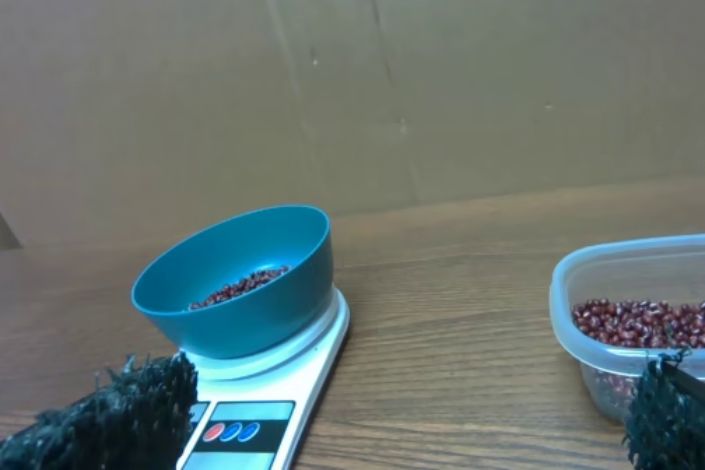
Judging by the image, how wide do you think the blue bowl @ 274,237 is? 136 mm.
What's the straight distance from the blue bowl @ 274,237 over to the white scale @ 262,388? 161 mm.
What's the depth of the blue bowl @ 274,237 in this frame? 459 mm.
please estimate depth for the white scale @ 262,388 344 mm.
